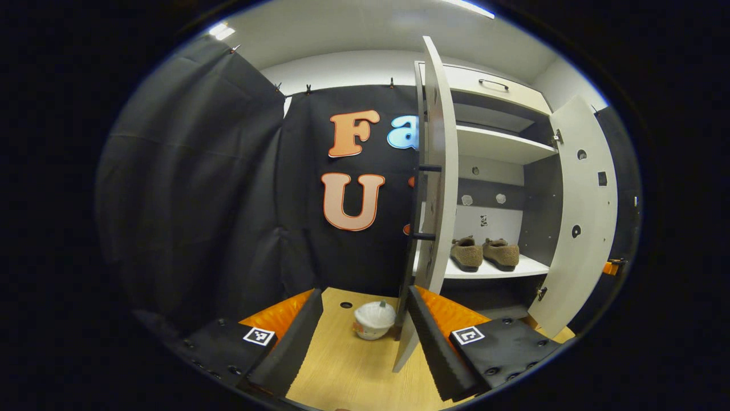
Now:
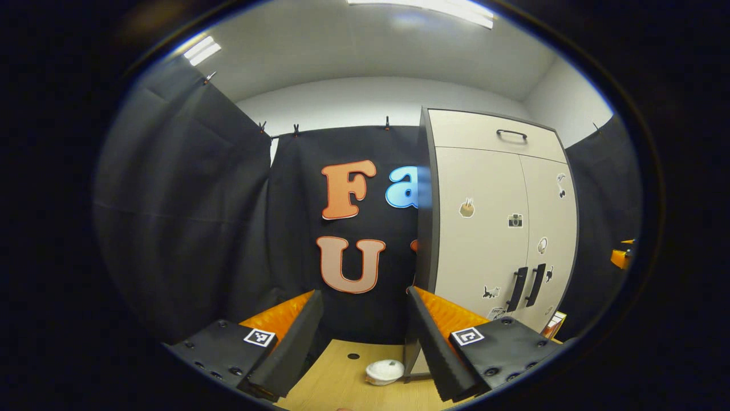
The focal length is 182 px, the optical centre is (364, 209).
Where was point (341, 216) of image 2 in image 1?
[346, 154]
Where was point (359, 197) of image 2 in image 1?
[363, 139]
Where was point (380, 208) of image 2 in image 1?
[381, 147]
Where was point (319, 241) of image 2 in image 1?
[324, 177]
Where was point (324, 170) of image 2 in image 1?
[332, 118]
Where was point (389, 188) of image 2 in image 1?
[390, 132]
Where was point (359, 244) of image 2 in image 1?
[361, 179]
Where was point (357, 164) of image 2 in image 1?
[362, 113]
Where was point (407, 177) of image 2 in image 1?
[408, 124]
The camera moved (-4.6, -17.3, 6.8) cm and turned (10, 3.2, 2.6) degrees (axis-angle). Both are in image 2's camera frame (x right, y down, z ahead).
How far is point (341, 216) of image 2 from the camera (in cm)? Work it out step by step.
Match in image 1: (346, 154)
Lens distortion: too large to triangulate
Estimated depth ≈ 84.4 cm
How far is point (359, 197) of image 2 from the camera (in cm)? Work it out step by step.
Match in image 1: (363, 139)
Lens distortion: too large to triangulate
Estimated depth ≈ 84.7 cm
